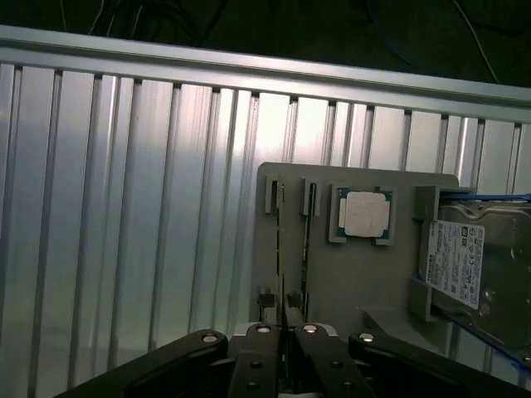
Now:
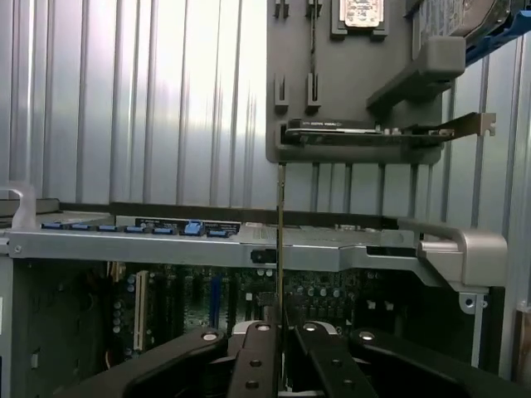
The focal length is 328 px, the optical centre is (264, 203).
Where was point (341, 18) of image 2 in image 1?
[340, 225]
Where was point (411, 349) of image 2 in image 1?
on the gripper
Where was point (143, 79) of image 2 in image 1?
[108, 274]
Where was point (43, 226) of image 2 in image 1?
out of view
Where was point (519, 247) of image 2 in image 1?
out of view
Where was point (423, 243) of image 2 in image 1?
out of view
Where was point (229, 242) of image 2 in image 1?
out of view
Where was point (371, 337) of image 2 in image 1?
on the gripper
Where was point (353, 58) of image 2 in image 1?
[352, 264]
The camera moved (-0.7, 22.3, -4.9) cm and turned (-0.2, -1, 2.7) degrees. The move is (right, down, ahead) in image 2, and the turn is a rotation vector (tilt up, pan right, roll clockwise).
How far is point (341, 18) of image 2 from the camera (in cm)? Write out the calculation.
Match in image 1: (340, 225)
Lens distortion: small
With the camera's turn undone = (340, 225) rotated by (0.2, 1, -2.7) degrees = (347, 220)
Parallax in y = 220 - 18 = 202 px
Pixels from centre = 220 - 203 = 17 px
Depth = (focal length × move down - pixels from centre × move ahead) / parallax = (328 × 22.3 - 17 × (-4.9)) / 202 = (7314.4 - (-83.3)) / 202 = 7397.7 / 202 = 36.6 cm
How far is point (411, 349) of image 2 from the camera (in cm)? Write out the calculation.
Match in image 1: it moves with the camera, so can't triangulate
Depth ≈ 9.4 cm
